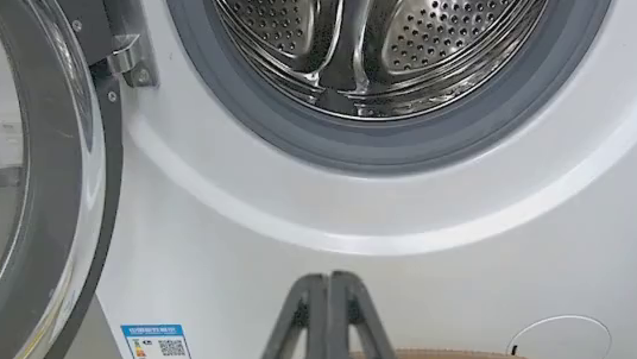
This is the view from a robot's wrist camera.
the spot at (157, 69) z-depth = 49.2 centimeters
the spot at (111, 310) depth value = 60.8 centimeters
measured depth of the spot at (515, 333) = 59.8 centimeters
